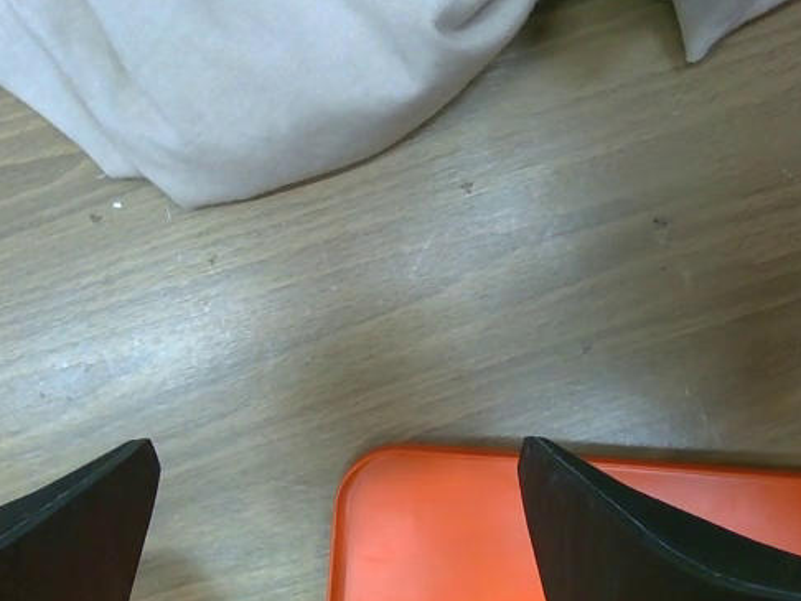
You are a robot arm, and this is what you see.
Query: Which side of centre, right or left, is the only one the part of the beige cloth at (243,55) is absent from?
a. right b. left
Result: a.
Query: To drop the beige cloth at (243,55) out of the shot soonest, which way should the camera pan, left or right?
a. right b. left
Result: a.
